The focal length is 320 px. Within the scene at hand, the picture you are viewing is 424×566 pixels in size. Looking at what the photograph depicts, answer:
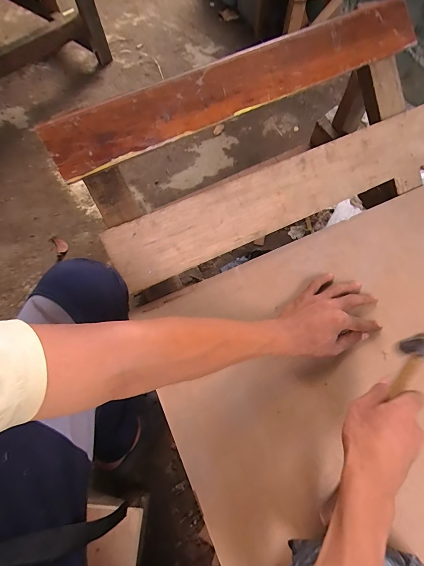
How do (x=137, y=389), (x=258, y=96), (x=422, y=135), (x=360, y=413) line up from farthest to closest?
1. (x=422, y=135)
2. (x=258, y=96)
3. (x=360, y=413)
4. (x=137, y=389)

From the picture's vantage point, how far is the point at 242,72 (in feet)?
1.595

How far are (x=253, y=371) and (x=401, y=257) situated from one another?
1.032ft

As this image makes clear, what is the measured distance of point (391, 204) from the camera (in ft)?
1.842

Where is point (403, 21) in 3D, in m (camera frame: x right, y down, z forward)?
(0.332, -0.453, 0.528)

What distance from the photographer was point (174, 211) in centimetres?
47.2

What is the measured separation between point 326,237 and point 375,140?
0.191 m

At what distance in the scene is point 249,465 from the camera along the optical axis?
0.422m

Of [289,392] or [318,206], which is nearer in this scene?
[289,392]

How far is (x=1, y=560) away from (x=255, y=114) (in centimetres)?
131.9

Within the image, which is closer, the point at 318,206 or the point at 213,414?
the point at 213,414

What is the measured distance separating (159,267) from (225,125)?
0.863 m

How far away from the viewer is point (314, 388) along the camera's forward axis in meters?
0.455

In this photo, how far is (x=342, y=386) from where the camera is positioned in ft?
1.492

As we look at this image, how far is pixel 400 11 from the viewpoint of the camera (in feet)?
1.737

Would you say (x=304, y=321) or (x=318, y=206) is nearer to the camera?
(x=304, y=321)

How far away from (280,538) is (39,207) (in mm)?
1046

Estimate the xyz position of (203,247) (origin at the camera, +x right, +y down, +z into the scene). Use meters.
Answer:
(-0.013, -0.057, 0.491)

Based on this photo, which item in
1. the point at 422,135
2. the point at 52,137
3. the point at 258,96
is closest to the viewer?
the point at 52,137

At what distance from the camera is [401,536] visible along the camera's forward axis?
400mm

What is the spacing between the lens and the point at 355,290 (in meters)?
0.495

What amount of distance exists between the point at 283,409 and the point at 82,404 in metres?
0.287

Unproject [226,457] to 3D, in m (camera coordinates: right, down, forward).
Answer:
(0.018, 0.228, 0.425)
